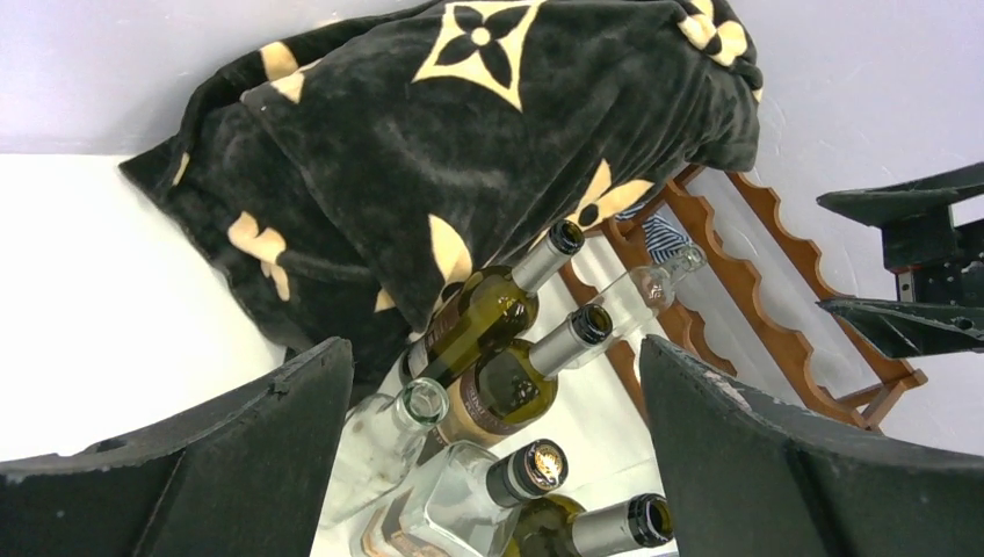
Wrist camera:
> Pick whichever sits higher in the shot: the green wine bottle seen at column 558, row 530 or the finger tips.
the finger tips
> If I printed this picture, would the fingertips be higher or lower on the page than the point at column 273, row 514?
higher
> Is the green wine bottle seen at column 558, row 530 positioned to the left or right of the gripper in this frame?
right
